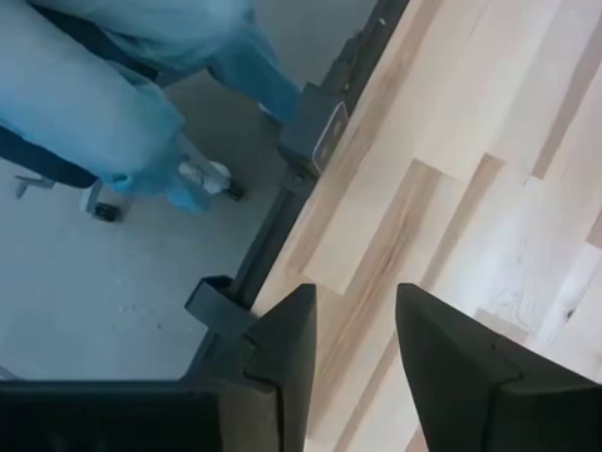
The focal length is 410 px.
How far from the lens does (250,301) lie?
0.298m

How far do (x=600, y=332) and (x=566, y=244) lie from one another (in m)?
0.063

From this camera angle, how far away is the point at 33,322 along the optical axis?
3.340 feet

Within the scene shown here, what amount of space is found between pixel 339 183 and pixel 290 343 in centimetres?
23.1

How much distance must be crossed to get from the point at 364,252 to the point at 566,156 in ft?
0.513

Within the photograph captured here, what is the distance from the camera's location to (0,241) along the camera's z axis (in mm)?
1043

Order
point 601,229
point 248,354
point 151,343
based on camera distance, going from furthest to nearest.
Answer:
point 151,343
point 601,229
point 248,354

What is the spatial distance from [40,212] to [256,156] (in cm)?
55.9

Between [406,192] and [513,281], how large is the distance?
0.314 ft

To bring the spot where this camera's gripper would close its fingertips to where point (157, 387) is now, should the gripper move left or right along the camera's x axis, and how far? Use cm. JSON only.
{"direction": "left", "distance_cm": 2.8}

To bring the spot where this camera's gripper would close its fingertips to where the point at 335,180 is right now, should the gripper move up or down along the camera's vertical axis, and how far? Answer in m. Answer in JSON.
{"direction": "up", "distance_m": 0.052}

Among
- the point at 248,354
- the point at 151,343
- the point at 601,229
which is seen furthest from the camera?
the point at 151,343

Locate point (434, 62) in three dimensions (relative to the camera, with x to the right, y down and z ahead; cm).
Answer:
(9.7, -11.9, 29.1)

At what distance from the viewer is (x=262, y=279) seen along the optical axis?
298 millimetres

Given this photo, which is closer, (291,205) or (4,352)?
(291,205)

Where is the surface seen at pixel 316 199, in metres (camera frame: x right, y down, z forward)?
(0.012, -0.019, 0.296)

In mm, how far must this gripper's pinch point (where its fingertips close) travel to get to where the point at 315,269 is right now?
185

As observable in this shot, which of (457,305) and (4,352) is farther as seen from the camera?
(4,352)

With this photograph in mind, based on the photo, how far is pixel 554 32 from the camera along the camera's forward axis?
0.282 meters

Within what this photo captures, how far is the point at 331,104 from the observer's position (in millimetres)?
243

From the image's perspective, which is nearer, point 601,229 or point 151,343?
point 601,229

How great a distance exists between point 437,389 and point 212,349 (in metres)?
0.244

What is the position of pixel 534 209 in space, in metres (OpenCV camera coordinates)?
(0.163, -0.012, 0.276)

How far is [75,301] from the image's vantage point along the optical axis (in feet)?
3.304

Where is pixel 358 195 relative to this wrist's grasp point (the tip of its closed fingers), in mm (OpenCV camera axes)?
(26, -41, 184)

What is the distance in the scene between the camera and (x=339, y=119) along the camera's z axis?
0.849 feet

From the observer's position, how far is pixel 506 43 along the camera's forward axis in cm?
28.6
